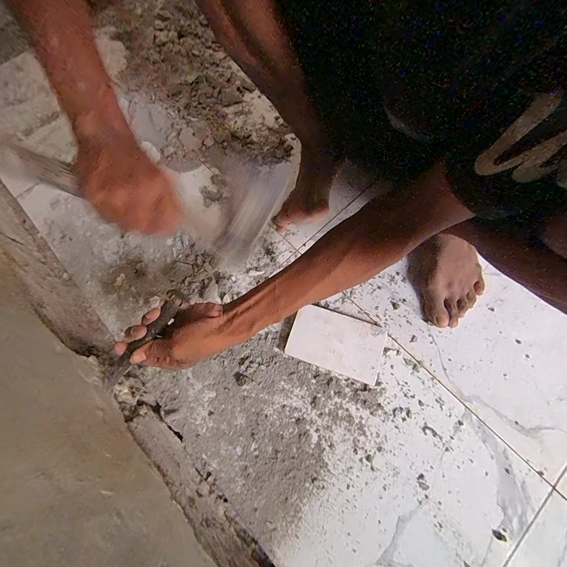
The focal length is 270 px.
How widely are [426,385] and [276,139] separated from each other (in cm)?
54.2

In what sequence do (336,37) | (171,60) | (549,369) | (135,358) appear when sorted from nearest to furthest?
(135,358) < (336,37) < (549,369) < (171,60)

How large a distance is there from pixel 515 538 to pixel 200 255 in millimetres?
599

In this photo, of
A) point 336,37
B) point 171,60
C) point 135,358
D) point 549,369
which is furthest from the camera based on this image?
point 171,60

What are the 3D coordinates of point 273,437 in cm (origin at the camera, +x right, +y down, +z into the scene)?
(-1.5, 22.4, 38.8)

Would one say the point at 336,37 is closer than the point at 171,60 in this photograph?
Yes

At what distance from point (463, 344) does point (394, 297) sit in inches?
4.89

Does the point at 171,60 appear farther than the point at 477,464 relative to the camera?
Yes

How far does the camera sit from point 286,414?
39.8cm

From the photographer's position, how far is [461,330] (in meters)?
0.427

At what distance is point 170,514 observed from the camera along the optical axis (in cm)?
27.1

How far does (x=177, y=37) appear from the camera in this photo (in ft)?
2.152

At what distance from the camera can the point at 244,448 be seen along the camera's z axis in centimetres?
38.4

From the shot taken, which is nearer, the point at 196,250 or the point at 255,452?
the point at 255,452

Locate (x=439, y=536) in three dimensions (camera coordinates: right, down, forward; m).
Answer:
(0.201, 0.325, 0.342)

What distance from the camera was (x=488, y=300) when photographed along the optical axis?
1.453 ft

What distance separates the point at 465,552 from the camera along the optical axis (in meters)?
0.334

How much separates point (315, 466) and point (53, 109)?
0.940 m

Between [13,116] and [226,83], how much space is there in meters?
0.497

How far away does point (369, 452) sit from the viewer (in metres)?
0.377

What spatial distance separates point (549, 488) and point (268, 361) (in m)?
0.405

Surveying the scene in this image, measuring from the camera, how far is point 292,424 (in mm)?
393

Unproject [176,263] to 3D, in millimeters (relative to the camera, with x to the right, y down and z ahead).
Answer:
(-193, -36, 482)
